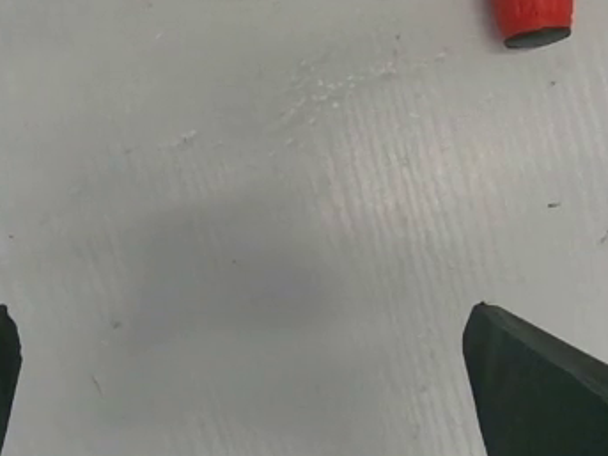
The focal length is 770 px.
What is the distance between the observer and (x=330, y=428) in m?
0.240

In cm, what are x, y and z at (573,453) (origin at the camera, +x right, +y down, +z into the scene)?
(3.6, 3.0, 10.5)

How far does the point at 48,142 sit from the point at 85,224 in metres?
0.028

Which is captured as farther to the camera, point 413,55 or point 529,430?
point 413,55

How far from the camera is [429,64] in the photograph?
0.237m

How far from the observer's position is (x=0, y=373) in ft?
0.448

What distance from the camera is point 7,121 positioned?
0.764ft

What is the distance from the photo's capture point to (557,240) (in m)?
0.240

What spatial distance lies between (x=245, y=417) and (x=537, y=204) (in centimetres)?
11.2

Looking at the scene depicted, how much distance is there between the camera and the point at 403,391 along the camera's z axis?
240mm

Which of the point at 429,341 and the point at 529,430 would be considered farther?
the point at 429,341

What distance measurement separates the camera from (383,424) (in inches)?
9.46

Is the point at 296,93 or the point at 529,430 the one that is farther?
the point at 296,93

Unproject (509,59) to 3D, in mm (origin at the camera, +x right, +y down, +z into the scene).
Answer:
(62, -51, 237)

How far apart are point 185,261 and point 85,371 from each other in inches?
1.84

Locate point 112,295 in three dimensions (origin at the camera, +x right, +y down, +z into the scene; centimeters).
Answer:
(-6.0, 2.1, 23.5)

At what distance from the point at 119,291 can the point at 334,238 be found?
0.225 ft

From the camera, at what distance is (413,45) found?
0.775 feet

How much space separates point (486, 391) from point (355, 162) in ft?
0.359

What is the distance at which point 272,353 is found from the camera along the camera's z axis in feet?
0.781

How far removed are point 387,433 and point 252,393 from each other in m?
0.044
